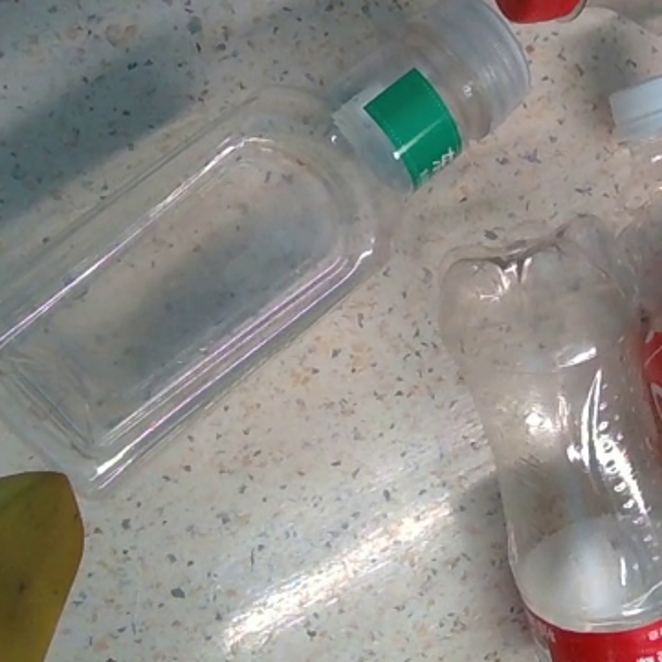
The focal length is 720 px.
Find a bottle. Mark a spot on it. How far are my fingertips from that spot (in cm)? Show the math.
Where the fingertips would meet: pixel (429, 516), depth ~ 9.3 cm
Bottle: pixel (206, 264), depth ~ 22.2 cm
Forward = object depth - fingertip depth = 22.2 - 9.3 = 12.9 cm
Right of the fingertips ~ -6.8 cm
Down from the fingertips ~ -3.1 cm
Distance = sqrt(forward**2 + right**2 + down**2) = sqrt(12.9**2 + (-6.8)**2 + (-3.1)**2) = 14.9 cm
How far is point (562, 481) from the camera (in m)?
0.229
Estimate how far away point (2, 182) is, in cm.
20.3
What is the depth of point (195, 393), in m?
0.172
